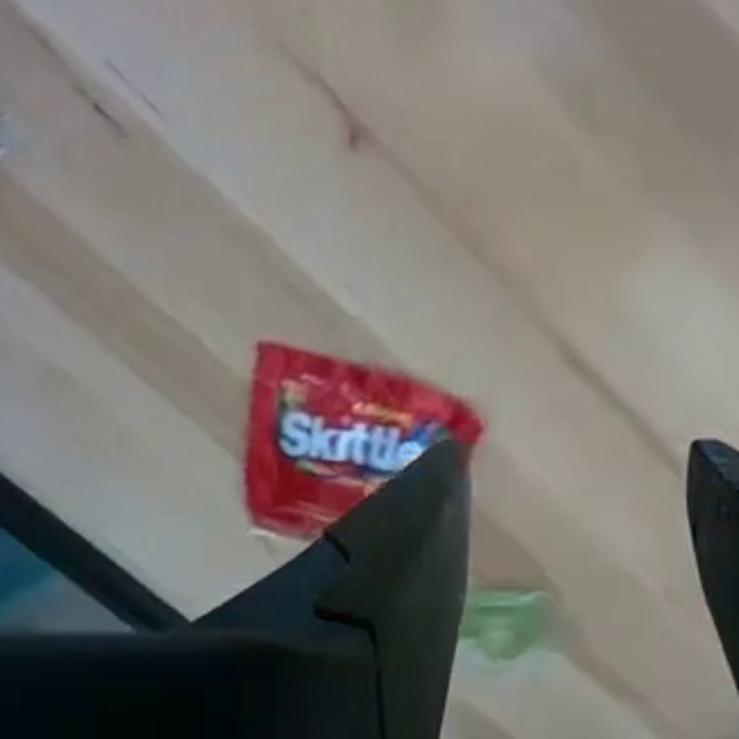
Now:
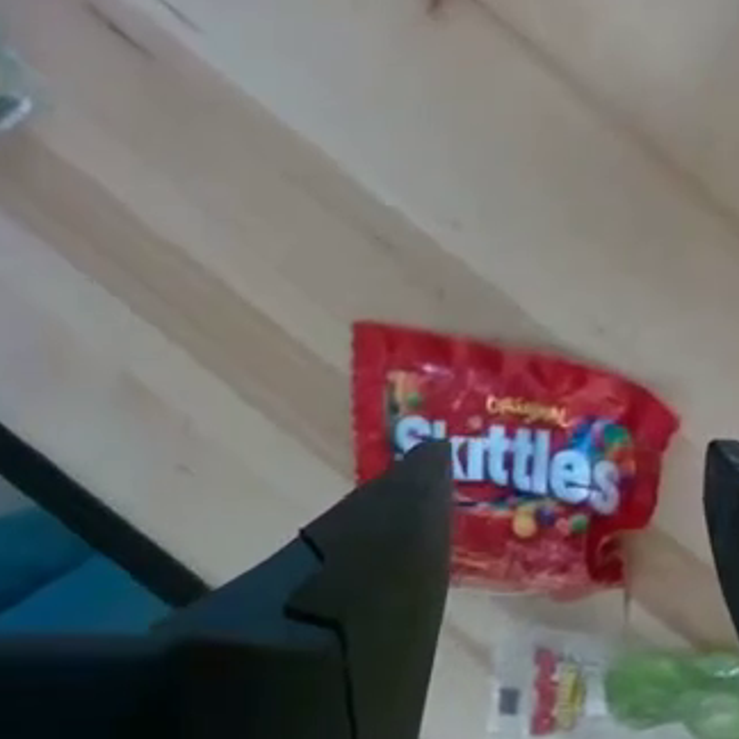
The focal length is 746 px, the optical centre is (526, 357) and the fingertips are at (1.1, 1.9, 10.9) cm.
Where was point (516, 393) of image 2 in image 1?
[377, 401]
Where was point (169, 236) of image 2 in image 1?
[115, 264]
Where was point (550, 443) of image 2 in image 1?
[398, 437]
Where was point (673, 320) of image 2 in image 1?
[485, 361]
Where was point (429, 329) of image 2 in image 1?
[317, 352]
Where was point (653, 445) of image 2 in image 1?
[466, 442]
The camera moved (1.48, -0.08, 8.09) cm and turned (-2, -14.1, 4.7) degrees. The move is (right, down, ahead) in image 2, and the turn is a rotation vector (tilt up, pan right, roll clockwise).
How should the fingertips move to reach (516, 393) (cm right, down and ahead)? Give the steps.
In image 1: (377, 401)
Lens distortion: small
With the camera's turn undone = (377, 401) rotated by (2, 14.1, -4.7) degrees = (565, 379)
Disparity in x = 565 - 516 = 49 px
Pixels from centre = 565 - 526 = 39 px
Depth = (focal length * move right - pixels from centre * move ahead) / disparity = (746 * 1.48 - 39 * 8.09) / 49 = (1104.08 - 315.51) / 49 = 788.57 / 49 = 16.1 cm
Right of the camera = (x - centre x) * depth / focal length = (516 - 526) * 16.1 / 746 = -0.2 cm
Down from the camera = (y - centre y) * depth / focal length = (393 - 357) * 16.1 / 746 = 0.8 cm
From the fingertips = (right, down, depth) - fingertips = (-0.2, 0.8, 16.1) - (1.1, 1.9, 10.9) = (-1.3, -1.1, 5.2) cm
Between the fingers? no
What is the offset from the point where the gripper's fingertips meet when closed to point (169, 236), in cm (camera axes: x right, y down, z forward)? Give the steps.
In image 1: (115, 264)
Lens distortion: small
With the camera's turn undone = (115, 264) rotated by (2, 14.1, -4.7) degrees = (322, 271)
Disparity in x = 322 - 169 = 153 px
Pixels from centre = 322 - 526 = -204 px
Depth = (focal length * move right - pixels from centre * move ahead) / disparity = (746 * 1.48 - (-204) * 8.09) / 153 = (1104.08 - (-1650.36)) / 153 = 2754.44 / 153 = 18.0 cm
Right of the camera = (x - centre x) * depth / focal length = (169 - 526) * 18.0 / 746 = -8.6 cm
Down from the camera = (y - centre y) * depth / focal length = (236 - 357) * 18.0 / 746 = -2.9 cm
From the fingertips = (right, down, depth) - fingertips = (-8.6, -2.9, 18.0) - (1.1, 1.9, 10.9) = (-9.7, -4.8, 7.1) cm
Between the fingers? no
